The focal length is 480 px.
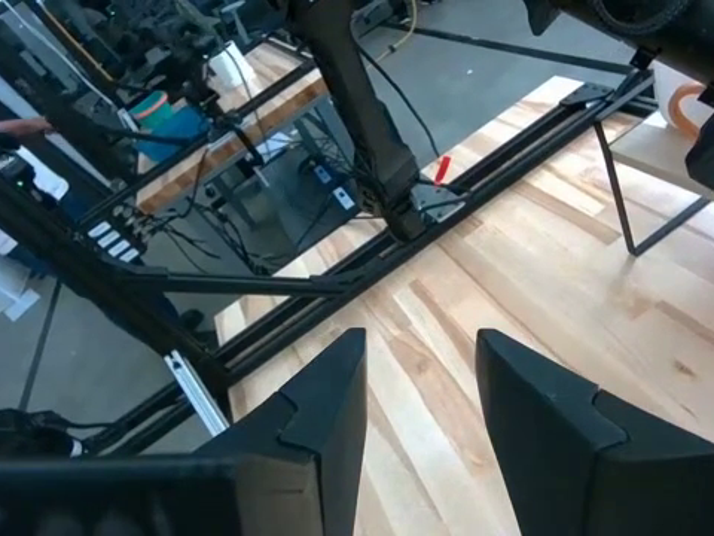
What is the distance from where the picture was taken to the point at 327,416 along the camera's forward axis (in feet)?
0.215

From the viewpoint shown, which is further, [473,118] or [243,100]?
[473,118]

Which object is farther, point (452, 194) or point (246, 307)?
point (246, 307)

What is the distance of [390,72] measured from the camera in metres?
3.770

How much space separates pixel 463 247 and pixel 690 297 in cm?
29.1

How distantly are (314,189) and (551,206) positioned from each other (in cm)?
185.6

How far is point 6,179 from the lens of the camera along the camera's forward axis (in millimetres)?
505

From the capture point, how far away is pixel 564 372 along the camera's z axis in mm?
79

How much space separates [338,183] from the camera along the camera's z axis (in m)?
2.370

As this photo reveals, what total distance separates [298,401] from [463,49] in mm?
3737

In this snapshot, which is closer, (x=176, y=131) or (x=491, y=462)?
(x=491, y=462)

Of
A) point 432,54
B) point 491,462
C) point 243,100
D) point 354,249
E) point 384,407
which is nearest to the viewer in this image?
point 491,462

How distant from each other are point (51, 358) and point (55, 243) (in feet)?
10.461

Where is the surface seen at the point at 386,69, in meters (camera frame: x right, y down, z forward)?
(0.237, -1.581, 3.833)

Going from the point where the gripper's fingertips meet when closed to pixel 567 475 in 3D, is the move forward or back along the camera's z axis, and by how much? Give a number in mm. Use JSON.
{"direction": "back", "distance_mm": 43}

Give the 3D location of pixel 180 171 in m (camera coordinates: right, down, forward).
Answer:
(-0.564, -0.310, 1.593)

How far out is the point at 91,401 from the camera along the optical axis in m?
2.608

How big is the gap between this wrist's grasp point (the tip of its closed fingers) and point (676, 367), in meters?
0.427

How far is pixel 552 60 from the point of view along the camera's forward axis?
2.616 meters

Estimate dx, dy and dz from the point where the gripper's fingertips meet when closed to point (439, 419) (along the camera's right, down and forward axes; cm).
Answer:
(7.2, 14.4, 40.7)

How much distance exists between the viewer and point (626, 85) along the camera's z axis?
69.6 centimetres

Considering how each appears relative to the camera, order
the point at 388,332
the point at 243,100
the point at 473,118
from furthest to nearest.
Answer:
the point at 473,118, the point at 243,100, the point at 388,332

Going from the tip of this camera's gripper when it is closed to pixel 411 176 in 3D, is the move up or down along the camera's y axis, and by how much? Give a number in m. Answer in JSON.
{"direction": "up", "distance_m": 0.141}

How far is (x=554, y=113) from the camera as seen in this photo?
0.760 meters

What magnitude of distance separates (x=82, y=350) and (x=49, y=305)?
100.6cm

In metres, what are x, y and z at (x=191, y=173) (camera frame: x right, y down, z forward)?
(-0.529, -0.304, 1.587)

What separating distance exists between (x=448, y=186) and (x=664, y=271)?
336 mm
